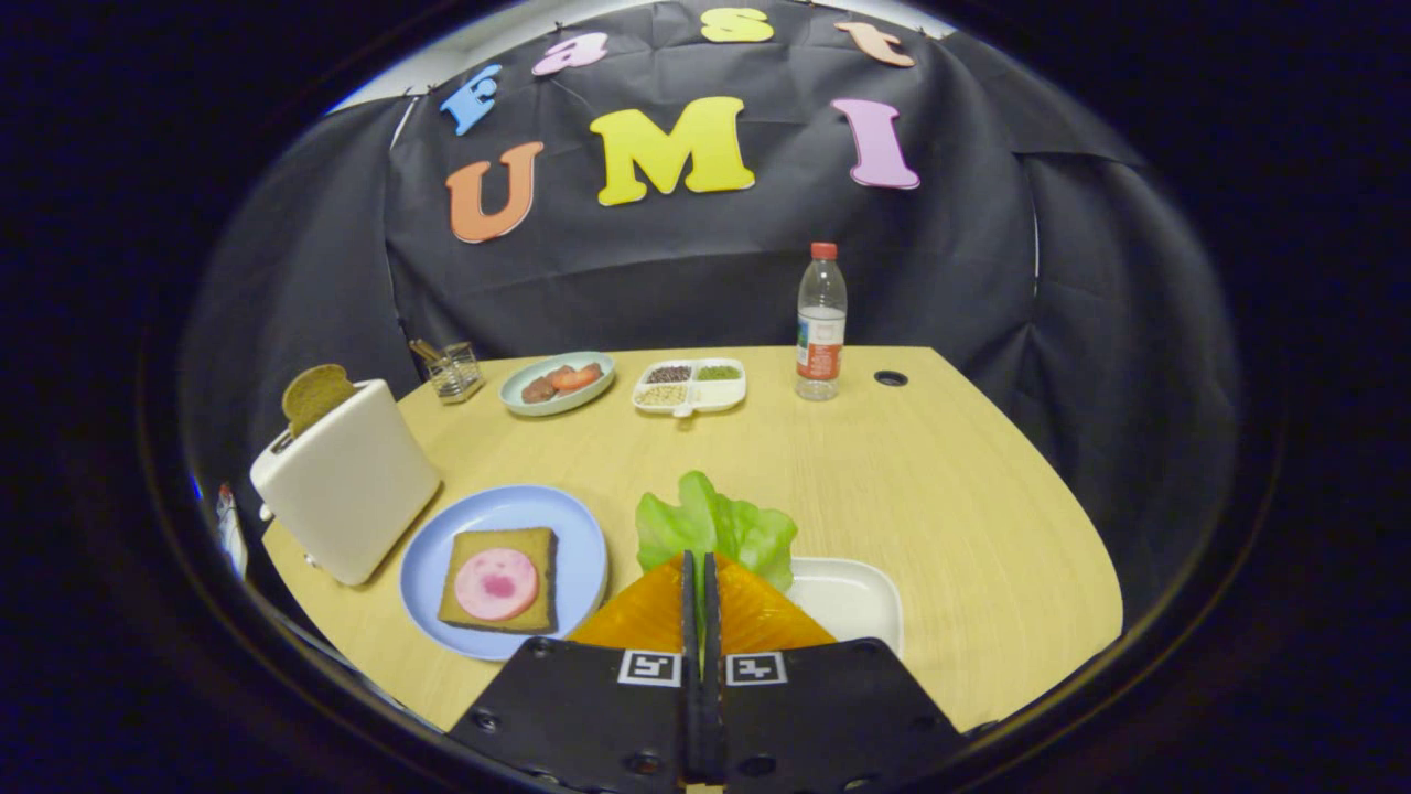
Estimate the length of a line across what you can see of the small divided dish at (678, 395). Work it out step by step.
True size ≈ 17.1 cm
Edge pixels: (632, 390), (745, 386)
Size in the image = √((745 − 632)² + (390 − 386)²) = 113 px
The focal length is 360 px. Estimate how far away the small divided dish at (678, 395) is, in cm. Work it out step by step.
Depth = focal length × true size ÷ size in the image = 360 × 17.1 ÷ 113 = 54.5 cm
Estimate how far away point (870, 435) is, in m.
0.393
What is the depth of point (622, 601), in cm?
9.6
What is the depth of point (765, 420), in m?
0.451
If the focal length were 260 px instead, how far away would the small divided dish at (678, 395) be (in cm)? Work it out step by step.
Depth = focal length × true size ÷ size in the image = 260 × 17.1 ÷ 113 = 39.3 cm
